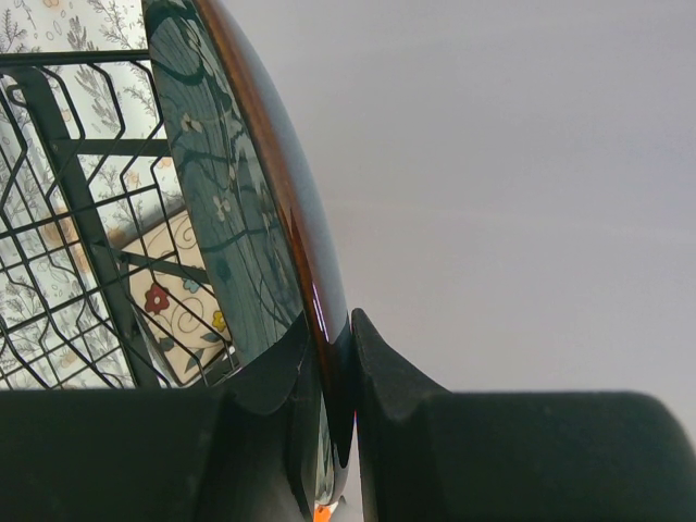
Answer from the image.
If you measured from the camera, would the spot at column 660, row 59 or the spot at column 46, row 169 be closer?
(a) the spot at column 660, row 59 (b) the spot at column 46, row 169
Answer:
a
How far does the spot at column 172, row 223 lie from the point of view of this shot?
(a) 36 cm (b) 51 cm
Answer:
b
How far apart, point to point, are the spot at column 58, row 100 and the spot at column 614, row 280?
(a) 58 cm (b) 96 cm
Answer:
a
